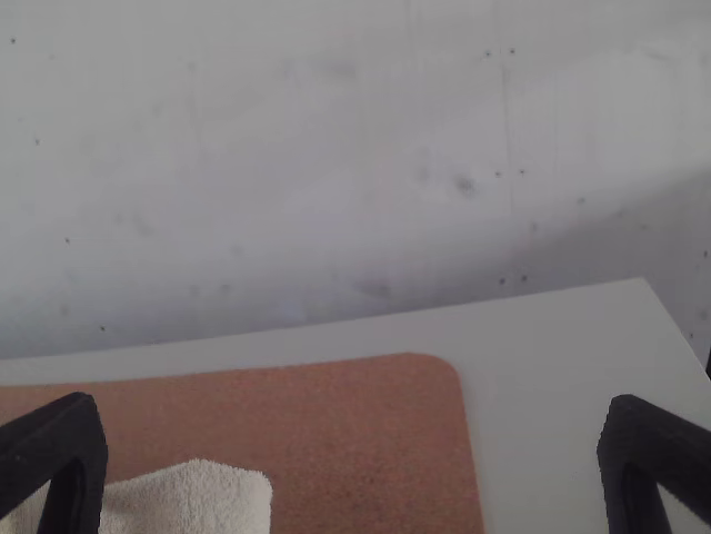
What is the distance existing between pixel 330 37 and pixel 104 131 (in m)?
0.361

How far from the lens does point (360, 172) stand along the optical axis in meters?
0.884

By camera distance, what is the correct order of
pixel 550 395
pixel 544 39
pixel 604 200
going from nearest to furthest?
pixel 550 395 < pixel 544 39 < pixel 604 200

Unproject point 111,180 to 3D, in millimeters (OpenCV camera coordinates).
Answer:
(-387, -153, 859)

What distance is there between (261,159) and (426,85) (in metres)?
0.258

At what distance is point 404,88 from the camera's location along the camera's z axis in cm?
81.4

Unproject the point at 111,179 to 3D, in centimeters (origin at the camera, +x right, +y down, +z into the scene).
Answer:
(-38.7, -15.5, 85.9)

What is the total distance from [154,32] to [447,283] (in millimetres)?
608

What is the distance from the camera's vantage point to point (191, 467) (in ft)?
1.133

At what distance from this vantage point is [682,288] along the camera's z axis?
1.041m

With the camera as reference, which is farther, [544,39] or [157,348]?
[544,39]

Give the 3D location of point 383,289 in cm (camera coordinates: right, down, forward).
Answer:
(3.2, 1.5, 99.9)

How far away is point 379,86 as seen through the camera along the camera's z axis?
0.811m

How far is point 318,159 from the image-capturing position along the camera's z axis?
0.869 meters

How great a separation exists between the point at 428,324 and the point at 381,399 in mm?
112

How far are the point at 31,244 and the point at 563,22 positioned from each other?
3.012ft

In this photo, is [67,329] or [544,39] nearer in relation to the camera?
[544,39]

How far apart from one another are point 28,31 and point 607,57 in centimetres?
87.0

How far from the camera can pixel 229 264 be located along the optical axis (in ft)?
3.137

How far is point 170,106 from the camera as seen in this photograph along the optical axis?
2.639 feet

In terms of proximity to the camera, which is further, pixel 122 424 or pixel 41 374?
pixel 41 374

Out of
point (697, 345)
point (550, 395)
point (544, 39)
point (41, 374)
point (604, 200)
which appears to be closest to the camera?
point (550, 395)

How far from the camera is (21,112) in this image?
0.776m
